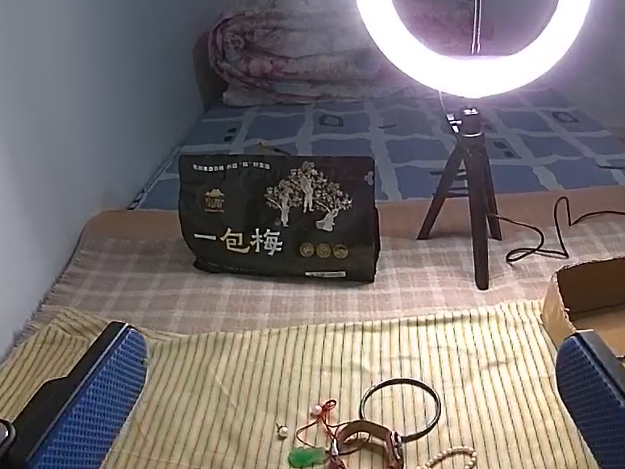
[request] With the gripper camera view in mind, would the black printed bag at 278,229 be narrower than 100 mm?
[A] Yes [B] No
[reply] B
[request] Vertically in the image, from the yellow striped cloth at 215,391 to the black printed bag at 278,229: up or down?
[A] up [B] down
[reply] A
